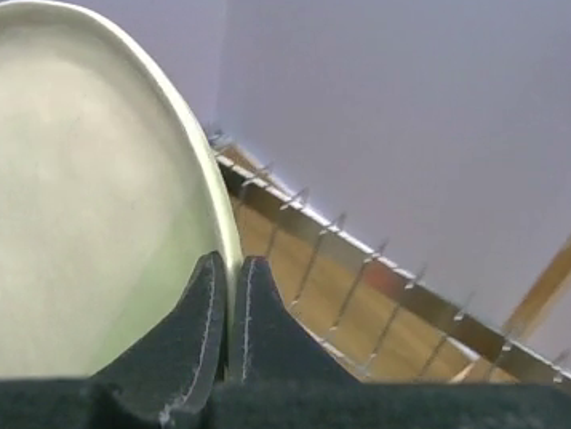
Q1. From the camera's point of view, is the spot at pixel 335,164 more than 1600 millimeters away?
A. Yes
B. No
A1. B

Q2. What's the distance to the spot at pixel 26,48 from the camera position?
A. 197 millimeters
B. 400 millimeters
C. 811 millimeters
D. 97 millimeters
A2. A

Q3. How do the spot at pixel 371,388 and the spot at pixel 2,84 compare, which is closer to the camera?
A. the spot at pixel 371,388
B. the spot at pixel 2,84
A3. A

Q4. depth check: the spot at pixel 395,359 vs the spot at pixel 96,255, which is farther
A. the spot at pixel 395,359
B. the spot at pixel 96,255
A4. A

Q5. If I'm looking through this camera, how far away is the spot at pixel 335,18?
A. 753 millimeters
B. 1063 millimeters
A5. A

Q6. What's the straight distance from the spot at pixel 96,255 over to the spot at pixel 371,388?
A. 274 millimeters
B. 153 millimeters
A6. B

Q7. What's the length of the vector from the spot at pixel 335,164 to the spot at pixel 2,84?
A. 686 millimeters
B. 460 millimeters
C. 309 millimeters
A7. A

